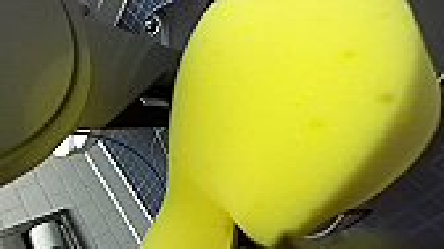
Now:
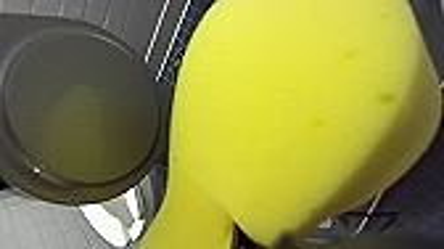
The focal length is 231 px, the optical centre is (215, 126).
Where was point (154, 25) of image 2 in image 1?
out of view
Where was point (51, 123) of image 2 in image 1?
out of view
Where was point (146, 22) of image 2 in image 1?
out of view
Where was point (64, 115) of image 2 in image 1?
out of view
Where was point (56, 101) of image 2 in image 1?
out of view
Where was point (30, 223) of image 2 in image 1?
out of view
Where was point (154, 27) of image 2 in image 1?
out of view
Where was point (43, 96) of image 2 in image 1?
out of view
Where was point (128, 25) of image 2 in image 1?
out of view
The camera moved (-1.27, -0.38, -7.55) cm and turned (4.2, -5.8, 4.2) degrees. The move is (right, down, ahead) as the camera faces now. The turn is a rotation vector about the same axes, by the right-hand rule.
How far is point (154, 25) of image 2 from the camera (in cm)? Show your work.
Same point in image 1: out of view, so can't triangulate
Estimated depth ~ 125.9 cm
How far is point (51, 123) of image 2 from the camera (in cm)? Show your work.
Same point in image 1: out of view, so can't triangulate
Estimated depth ~ 17.1 cm
